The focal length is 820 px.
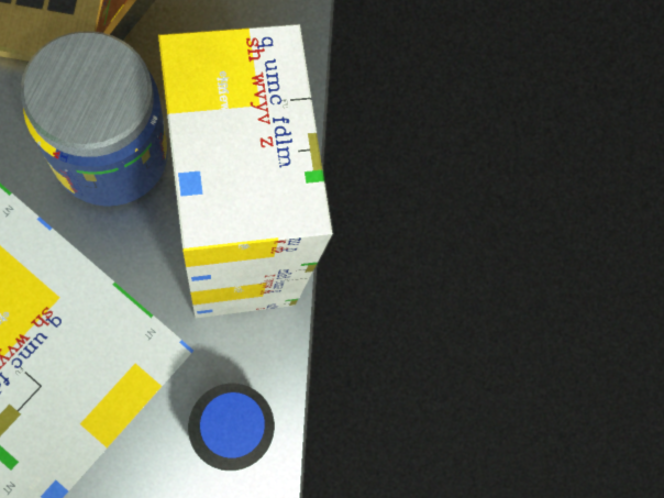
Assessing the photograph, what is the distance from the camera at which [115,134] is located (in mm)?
406

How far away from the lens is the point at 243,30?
0.346 m

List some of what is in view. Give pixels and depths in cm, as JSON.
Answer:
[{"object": "bottle", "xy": [231, 427], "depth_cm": 38.5}, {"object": "jar", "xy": [96, 117], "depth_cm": 40.6}, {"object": "box", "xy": [244, 166], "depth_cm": 33.2}]

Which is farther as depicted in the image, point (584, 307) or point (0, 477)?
point (584, 307)

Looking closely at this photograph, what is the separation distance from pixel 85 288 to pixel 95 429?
81 mm

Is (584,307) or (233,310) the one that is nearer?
(233,310)

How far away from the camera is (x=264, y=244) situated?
0.332m

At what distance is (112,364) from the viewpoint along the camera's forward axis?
0.472m

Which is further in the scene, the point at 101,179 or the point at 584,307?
the point at 584,307

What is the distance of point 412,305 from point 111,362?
69.6 centimetres

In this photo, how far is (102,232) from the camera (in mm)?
490

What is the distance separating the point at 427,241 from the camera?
3.776ft

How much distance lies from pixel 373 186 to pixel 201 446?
0.791m

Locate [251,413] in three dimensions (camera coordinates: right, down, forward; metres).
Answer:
(-0.038, 0.078, 0.388)

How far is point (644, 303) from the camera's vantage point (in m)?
1.172

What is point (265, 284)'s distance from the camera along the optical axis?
0.414 metres

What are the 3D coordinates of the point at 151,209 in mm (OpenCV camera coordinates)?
(-109, -24, 497)

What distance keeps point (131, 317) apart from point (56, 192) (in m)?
0.088
